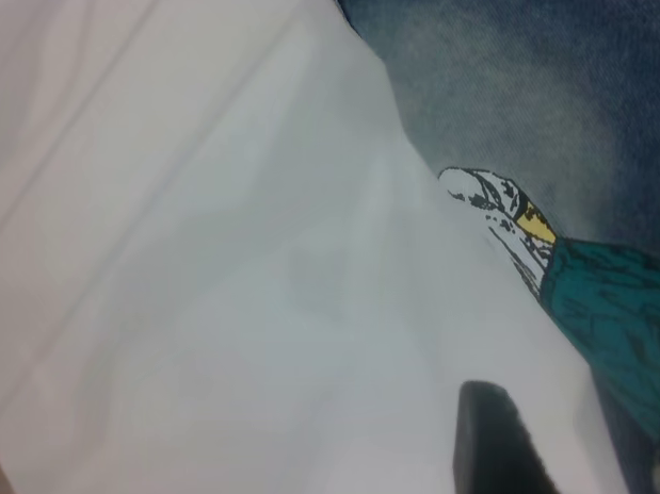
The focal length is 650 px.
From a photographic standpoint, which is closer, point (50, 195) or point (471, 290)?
point (471, 290)

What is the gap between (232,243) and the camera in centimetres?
30.5

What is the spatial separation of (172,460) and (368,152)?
16.7 centimetres

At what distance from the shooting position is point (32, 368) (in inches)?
13.76

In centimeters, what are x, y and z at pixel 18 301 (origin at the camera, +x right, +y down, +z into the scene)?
(-17.2, 3.1, 36.2)

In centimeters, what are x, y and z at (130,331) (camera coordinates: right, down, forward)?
(-9.9, 4.2, 32.4)

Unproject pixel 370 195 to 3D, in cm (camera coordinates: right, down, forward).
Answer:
(1.7, -2.2, 27.5)

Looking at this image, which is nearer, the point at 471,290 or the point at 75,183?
the point at 471,290

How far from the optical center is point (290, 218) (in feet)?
0.957

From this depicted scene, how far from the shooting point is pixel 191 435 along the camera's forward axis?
0.299m

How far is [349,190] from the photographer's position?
0.280m

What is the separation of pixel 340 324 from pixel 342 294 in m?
0.013

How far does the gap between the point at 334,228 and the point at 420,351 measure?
0.065 meters

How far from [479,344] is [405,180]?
0.073 metres

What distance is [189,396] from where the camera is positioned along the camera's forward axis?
0.303 m

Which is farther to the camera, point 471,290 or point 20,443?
point 20,443

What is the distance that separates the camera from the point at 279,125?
302 millimetres

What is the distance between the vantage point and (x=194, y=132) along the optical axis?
0.325m

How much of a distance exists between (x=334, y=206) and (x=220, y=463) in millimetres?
126

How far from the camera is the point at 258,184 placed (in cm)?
30.3

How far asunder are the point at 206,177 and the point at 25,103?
0.146 metres
